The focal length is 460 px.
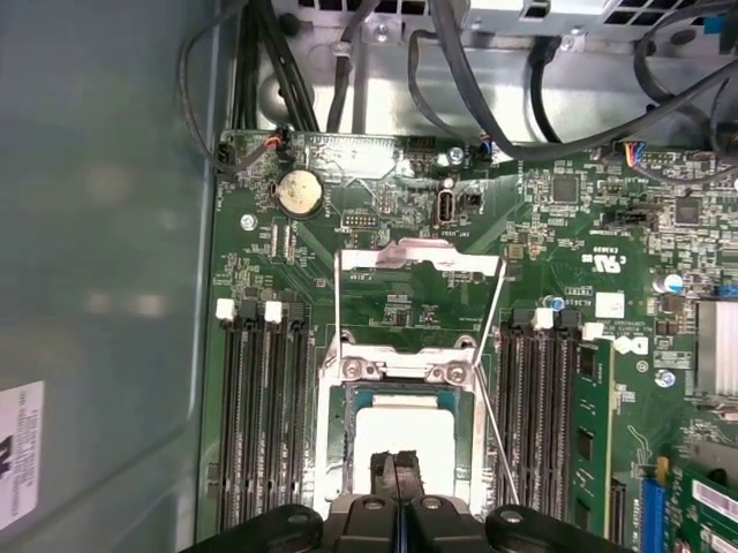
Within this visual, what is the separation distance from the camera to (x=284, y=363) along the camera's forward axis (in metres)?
0.205

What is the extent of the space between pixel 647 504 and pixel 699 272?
0.108 meters

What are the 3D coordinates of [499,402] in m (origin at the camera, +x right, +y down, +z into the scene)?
(0.060, 0.055, 0.206)

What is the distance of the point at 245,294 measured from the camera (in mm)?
209

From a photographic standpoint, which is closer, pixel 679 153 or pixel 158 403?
pixel 158 403

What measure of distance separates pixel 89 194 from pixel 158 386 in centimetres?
8.0

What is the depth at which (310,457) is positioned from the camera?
205mm

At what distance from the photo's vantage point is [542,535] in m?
0.097

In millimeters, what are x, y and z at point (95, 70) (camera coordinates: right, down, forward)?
(-68, -53, 114)

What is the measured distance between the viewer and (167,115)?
0.534ft

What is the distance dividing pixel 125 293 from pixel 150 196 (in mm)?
35

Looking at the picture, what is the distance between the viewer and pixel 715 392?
197 millimetres

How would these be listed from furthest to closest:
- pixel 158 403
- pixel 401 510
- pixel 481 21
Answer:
pixel 158 403
pixel 481 21
pixel 401 510

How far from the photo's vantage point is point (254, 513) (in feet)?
0.663

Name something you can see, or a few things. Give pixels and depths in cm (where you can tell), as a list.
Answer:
- cpu cover (416,263)
- green motherboard (577,265): 21.1 cm
- thin wire lever (491,313)

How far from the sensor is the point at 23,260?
0.308 ft

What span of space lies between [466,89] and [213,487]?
195mm

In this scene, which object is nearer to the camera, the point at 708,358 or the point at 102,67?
the point at 102,67
